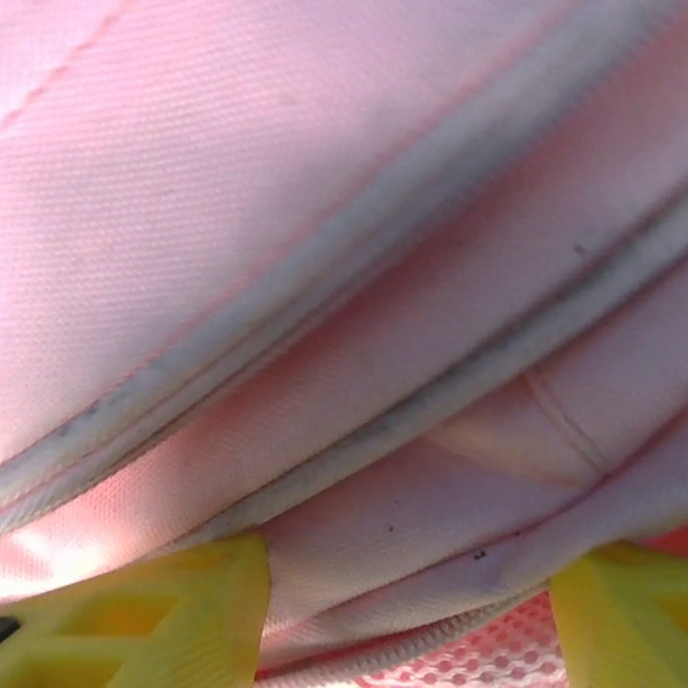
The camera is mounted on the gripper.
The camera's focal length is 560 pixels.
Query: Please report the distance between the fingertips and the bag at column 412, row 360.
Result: 1.4 inches
